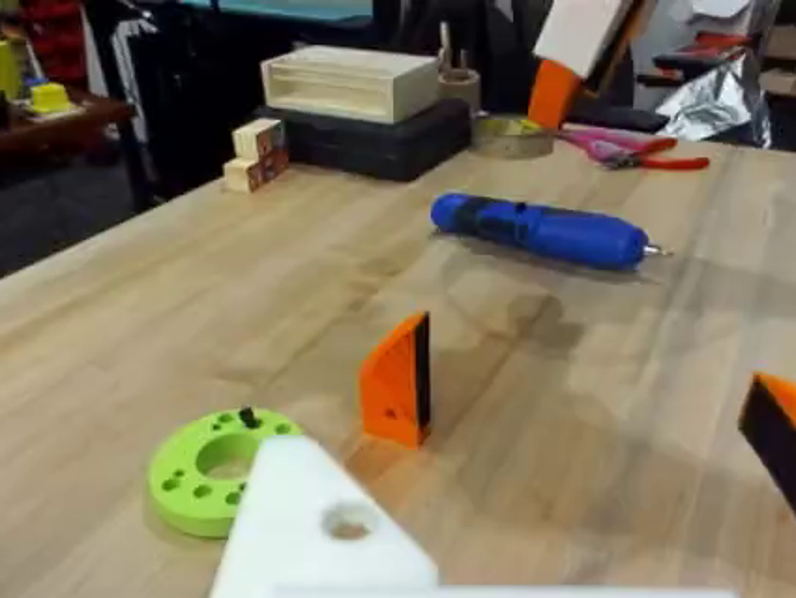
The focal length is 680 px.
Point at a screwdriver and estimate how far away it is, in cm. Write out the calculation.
Location: (581, 237)
Edge pixels: (434, 205), (663, 254)
Size in the image = √((663 - 434)² + (254 - 205)²) = 234 px
Real size ≈ 21.8 cm
Depth = focal length × real size / size in the image = 680 × 21.8 / 234 = 63.4 cm
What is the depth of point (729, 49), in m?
1.633
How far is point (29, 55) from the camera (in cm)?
150.6
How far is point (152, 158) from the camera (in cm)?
237.4
